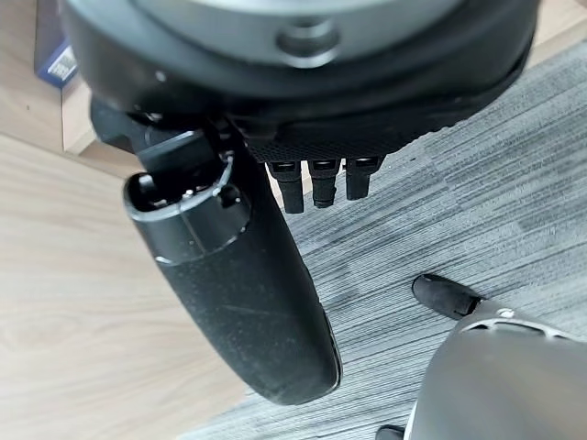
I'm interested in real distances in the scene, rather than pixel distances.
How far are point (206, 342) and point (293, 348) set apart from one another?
52.4 centimetres

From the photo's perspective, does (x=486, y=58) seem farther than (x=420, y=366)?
No

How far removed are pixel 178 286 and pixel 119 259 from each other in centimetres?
42.9

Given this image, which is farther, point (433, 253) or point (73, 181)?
point (433, 253)

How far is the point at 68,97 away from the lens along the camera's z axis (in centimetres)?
39.3

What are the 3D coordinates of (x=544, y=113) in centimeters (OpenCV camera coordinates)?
(45.3, -21.0, 49.7)

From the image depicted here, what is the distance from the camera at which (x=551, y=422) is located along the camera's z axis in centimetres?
14.3

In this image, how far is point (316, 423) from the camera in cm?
60.2

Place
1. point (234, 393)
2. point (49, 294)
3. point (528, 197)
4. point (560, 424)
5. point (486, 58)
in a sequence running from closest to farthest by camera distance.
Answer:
1. point (486, 58)
2. point (560, 424)
3. point (49, 294)
4. point (528, 197)
5. point (234, 393)

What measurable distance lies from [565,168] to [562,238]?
0.122 meters

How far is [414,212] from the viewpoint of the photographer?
570 millimetres

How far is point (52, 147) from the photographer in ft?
1.248

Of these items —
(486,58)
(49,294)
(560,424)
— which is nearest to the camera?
(486,58)

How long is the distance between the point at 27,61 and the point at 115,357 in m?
0.448

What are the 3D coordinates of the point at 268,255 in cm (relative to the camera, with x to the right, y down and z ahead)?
(-0.6, 0.7, 7.2)

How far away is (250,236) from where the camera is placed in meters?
0.068

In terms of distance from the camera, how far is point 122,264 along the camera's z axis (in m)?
0.431

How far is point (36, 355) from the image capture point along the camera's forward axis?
32.3 centimetres

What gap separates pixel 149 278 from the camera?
0.465 m

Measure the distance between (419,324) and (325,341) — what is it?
52.3 cm

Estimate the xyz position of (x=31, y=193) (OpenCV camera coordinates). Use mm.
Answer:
(-327, -45, 347)

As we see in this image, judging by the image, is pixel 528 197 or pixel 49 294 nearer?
pixel 49 294

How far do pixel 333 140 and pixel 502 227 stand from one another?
1.851ft
